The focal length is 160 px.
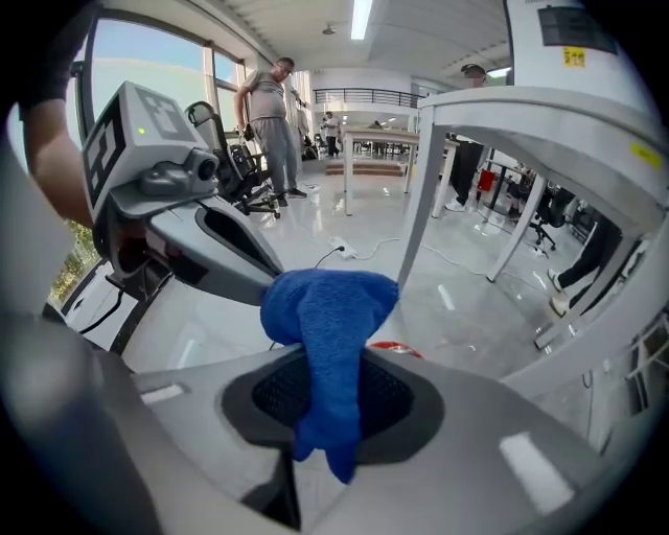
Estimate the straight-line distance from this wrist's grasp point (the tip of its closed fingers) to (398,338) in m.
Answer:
0.602

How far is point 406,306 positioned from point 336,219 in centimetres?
101.5

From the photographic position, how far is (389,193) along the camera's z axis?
6.819ft

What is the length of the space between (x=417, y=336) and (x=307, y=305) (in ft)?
2.174

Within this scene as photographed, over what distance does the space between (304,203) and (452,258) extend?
1635 mm

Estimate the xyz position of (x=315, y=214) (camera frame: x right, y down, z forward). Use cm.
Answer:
(-21.1, -53.8, 153.7)

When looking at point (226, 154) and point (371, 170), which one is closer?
point (226, 154)

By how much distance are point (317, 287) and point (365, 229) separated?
1.249m

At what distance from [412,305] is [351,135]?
1280 millimetres

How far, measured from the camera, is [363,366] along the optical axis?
0.082 m

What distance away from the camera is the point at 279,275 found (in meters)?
0.111

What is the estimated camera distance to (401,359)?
76mm

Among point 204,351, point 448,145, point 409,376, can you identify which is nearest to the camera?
point 409,376

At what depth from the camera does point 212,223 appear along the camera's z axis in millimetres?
112

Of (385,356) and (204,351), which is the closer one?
(385,356)

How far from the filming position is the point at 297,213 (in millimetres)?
1576

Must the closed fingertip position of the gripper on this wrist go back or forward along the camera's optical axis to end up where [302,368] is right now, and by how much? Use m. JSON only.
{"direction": "back", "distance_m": 0.026}

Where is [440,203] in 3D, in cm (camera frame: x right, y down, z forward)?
(106.0, -65.7, 136.2)

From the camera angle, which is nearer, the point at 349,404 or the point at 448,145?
the point at 349,404

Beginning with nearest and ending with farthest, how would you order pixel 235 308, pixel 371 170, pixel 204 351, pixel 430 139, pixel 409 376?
1. pixel 409 376
2. pixel 430 139
3. pixel 204 351
4. pixel 235 308
5. pixel 371 170

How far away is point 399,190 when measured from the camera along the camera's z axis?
2.223m

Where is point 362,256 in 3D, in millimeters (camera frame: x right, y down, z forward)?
(169, -74, 1004)

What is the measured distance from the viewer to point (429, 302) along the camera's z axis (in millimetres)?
710

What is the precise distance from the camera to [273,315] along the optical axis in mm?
109

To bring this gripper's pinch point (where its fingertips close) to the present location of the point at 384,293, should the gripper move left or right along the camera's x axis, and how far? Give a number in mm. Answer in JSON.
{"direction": "right", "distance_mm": 39}

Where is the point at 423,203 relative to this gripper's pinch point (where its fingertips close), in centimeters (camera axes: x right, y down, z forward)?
(26.9, -24.6, 30.9)

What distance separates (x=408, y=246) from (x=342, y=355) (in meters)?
0.521
